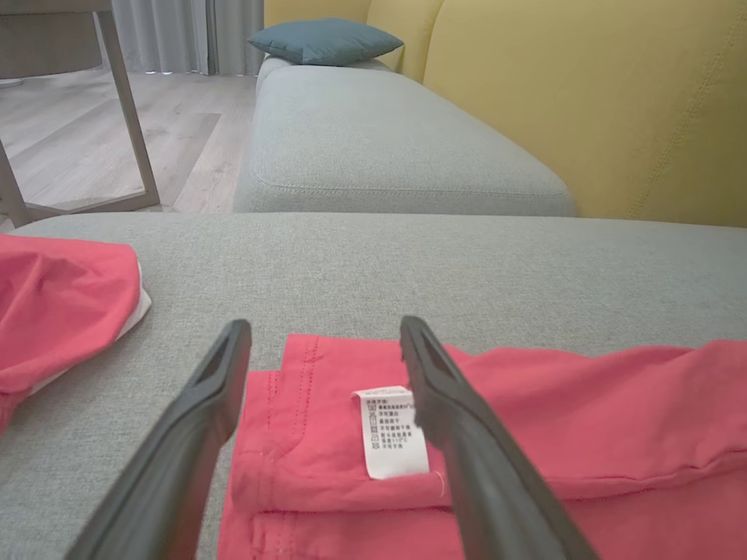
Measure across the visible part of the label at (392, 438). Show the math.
Actual size ≈ 3.6 cm
Edge pixels: (384, 387), (399, 476)
Size in the image = √((399 - 384)² + (476 - 387)²) = 90 px
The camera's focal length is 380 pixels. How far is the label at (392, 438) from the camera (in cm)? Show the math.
Distance from the camera = focal length · actual size / size in the image = 380 · 3.6 / 90 = 15.2 cm
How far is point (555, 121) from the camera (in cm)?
71.9
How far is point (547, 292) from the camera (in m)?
0.290
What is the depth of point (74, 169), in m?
1.413
